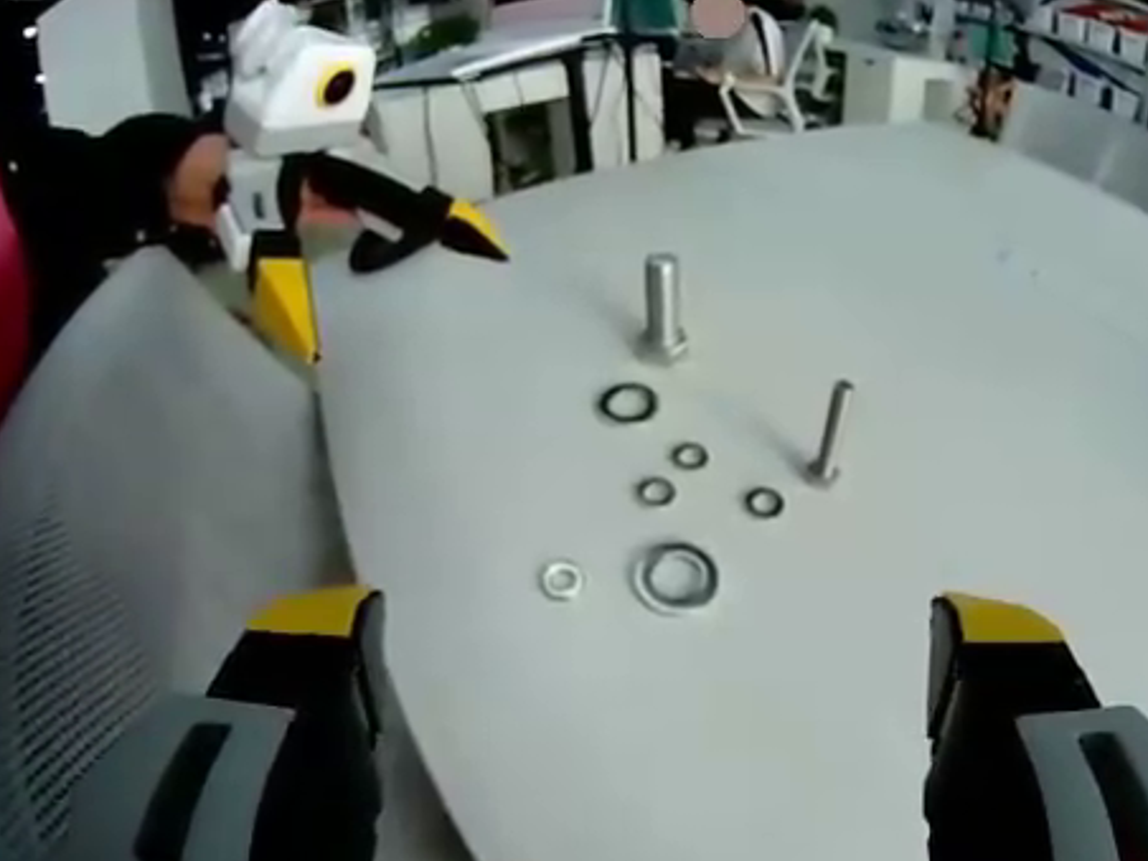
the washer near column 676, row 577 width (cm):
4
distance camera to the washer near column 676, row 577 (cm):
22
